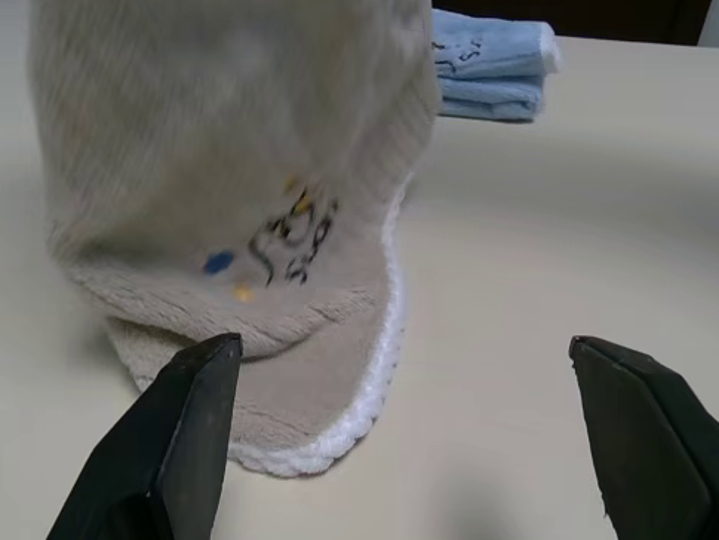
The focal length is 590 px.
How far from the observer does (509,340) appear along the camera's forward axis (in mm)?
230

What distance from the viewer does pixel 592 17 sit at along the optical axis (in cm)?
189.9

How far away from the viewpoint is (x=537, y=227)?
0.307 metres

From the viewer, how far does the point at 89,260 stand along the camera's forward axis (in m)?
0.189

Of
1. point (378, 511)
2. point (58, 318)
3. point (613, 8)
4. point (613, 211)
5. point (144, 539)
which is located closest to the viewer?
point (144, 539)

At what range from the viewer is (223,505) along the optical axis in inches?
6.49

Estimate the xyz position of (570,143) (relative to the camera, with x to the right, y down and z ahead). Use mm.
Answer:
(145, -87, 407)

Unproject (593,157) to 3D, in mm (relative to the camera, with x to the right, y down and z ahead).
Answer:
(153, -72, 386)

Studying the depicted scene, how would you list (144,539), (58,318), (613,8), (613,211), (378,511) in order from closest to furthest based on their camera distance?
(144,539) → (378,511) → (58,318) → (613,211) → (613,8)

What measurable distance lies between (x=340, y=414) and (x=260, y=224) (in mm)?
74

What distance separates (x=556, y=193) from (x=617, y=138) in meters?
0.111

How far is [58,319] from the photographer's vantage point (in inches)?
9.34

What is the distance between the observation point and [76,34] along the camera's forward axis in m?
0.154

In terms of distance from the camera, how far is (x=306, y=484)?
17.2 centimetres

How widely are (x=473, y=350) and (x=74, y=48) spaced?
0.541 ft

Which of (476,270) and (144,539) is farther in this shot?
(476,270)

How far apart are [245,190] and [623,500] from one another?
5.91 inches

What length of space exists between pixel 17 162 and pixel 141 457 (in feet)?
1.188

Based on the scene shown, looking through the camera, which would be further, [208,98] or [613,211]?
[613,211]

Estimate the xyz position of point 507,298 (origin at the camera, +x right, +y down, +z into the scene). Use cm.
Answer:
(6.4, 1.3, 25.4)

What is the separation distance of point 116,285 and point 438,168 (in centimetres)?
22.8

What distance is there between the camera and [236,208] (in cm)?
20.4

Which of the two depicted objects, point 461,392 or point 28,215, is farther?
point 28,215
